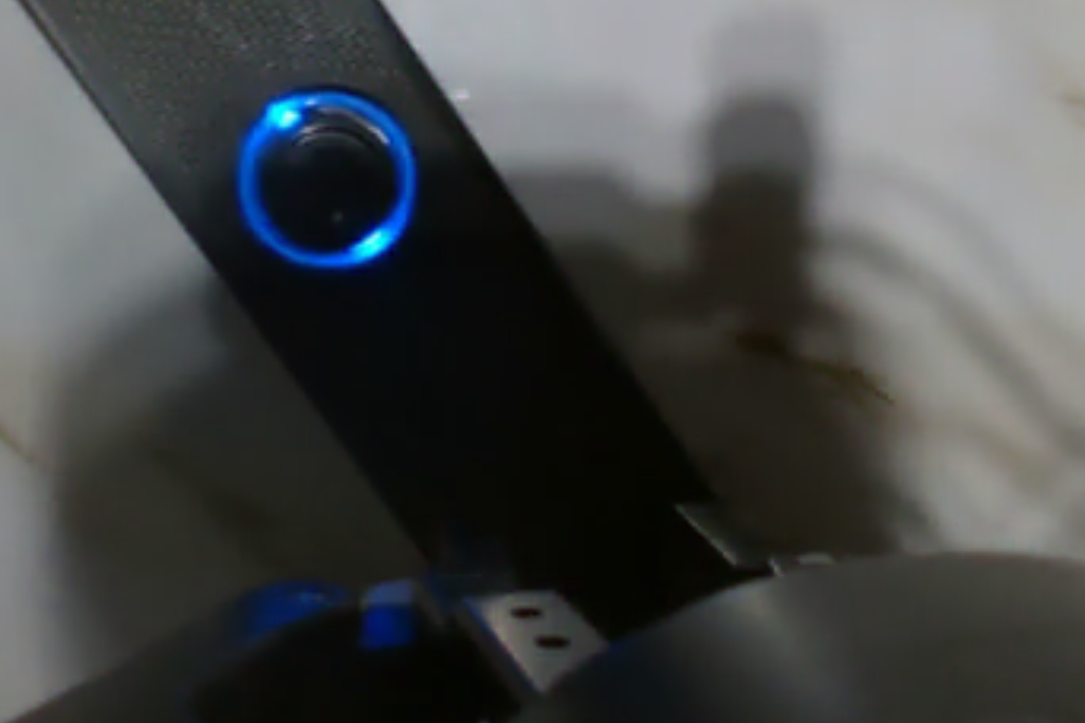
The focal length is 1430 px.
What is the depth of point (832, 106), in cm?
34.2
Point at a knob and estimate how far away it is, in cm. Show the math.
Position in the image: (325, 166)
Edge pixels: (239, 180), (414, 180)
Size in the image = 414 − 239 = 175 px
Actual size ≈ 3.5 cm
Distance from the camera = focal length × actual size / size in the image = 1430 × 3.5 / 175 = 28.6 cm
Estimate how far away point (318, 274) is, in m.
0.292
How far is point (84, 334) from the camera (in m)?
0.353
